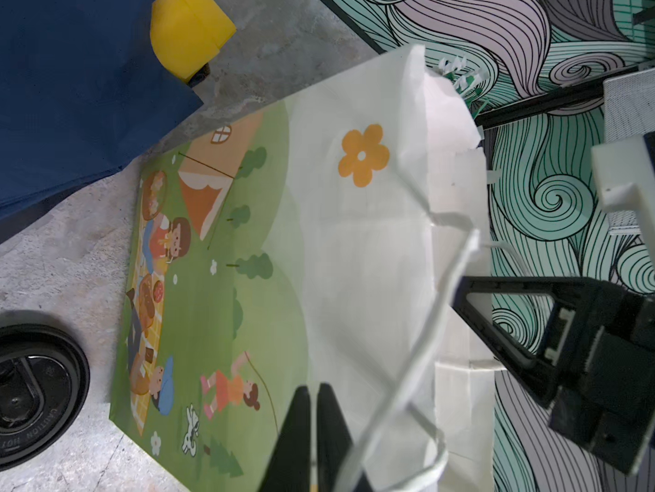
Q: how far is the blue cloth at pixel [26, 89] away from the gripper tips
Answer in cm. Roughly is fine. Digits only.
A: 25
Q: distance from camera to the black lid at pixel [2, 398]? Answer in cm. Roughly is fine. Digits only.
A: 21
Q: What's the approach distance from the fingertips to the yellow sheet at pixel [193, 27]? Answer in cm. Roughly is fine. Digits only.
A: 27
Q: how far left-right is the yellow sheet at pixel [193, 27] relative to the hand
Answer in cm. Roughly is fine.
A: 11 left
Q: How far sideways must you move the gripper to be aligned with the black lid at pixel [2, 398]? Answer in cm. Roughly is fine.
A: 21 left
